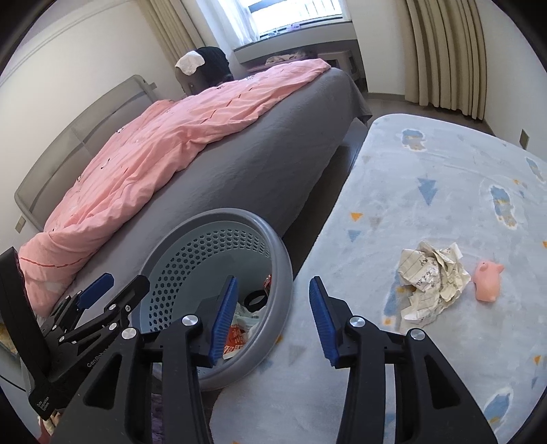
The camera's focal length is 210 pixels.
1. what is distance between point <343, 395> and the crumpled lined paper at pixel <432, 280>
(in metres)
0.129
2. What's the range from the camera to the light blue patterned cloth at pixel <427, 164>, in metres?
0.265
3. how about the crumpled lined paper at pixel <432, 280>, is it farther than 0.08 metres from the camera
Yes.
